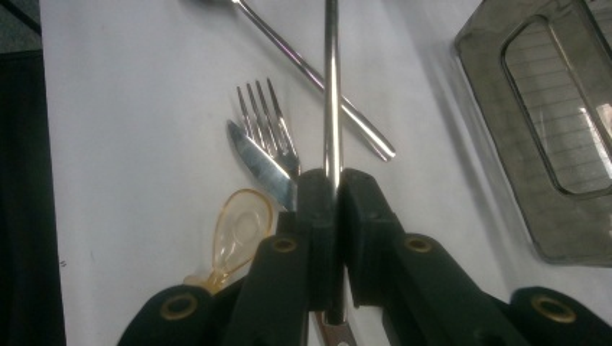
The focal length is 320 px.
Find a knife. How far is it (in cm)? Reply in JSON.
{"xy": [273, 178], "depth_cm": 16.9}
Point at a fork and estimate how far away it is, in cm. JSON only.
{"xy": [266, 129], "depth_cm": 18.2}
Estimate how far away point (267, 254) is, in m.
0.067
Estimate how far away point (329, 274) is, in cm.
7.6
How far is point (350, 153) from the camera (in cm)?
18.2
